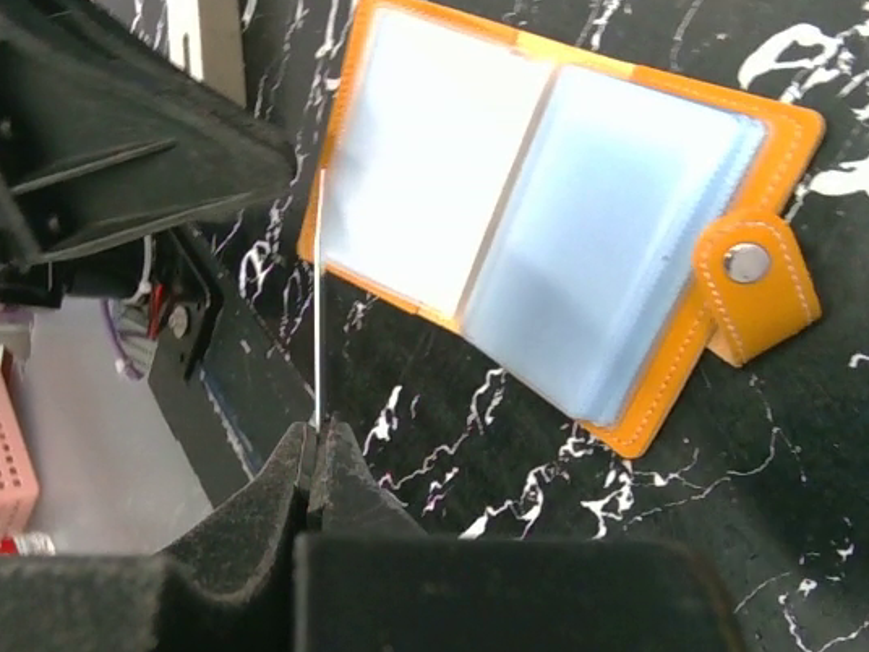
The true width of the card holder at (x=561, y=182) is ten centimetres.
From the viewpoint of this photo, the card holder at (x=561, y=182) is twenty-two centimetres away.
